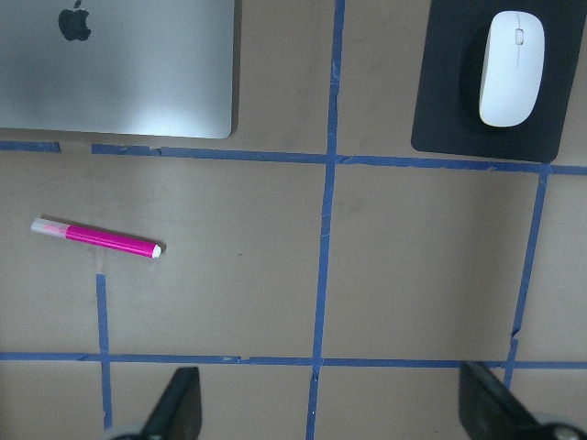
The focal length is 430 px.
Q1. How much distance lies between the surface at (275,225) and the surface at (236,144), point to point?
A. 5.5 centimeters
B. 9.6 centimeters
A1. B

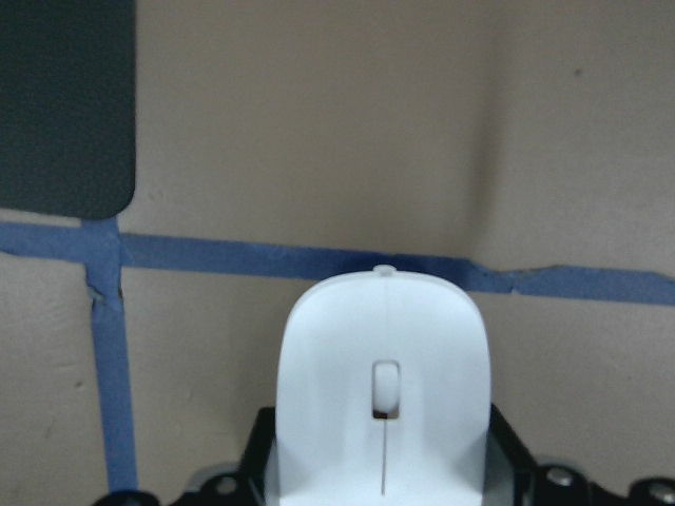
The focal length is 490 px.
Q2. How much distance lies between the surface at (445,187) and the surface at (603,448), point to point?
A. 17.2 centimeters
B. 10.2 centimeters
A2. B

